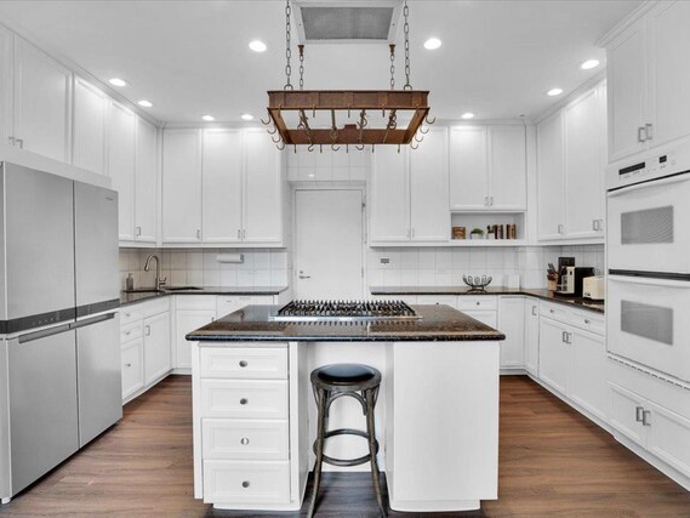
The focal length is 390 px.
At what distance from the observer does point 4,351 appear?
2.02 meters

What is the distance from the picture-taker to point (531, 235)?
4252mm

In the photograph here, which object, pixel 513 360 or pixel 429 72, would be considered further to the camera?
pixel 513 360

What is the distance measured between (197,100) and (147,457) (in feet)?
9.85

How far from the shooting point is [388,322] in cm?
208

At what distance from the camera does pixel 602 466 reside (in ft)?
7.75

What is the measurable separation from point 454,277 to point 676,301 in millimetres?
2604

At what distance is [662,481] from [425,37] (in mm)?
3047

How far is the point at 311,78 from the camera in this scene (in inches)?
128

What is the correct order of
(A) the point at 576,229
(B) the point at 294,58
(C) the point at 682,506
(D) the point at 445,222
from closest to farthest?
1. (C) the point at 682,506
2. (B) the point at 294,58
3. (A) the point at 576,229
4. (D) the point at 445,222

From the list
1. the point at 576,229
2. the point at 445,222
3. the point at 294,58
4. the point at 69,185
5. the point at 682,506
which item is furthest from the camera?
the point at 445,222

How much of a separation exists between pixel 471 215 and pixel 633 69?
228 centimetres

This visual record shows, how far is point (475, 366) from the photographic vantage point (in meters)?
1.87

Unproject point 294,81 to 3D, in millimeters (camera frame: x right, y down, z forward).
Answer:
(-421, -1462, 3237)

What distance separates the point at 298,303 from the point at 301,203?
252 centimetres

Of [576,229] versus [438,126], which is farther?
[438,126]

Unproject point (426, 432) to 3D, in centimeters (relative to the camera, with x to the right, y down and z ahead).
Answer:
(39, 83, 187)

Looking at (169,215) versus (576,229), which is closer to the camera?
(576,229)

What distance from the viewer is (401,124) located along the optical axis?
14.0 feet

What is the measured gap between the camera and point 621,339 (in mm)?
2455

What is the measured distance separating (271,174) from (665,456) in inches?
155

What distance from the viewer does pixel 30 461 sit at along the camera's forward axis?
214 centimetres

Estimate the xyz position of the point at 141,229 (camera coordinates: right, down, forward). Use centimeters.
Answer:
(-204, -29, 393)
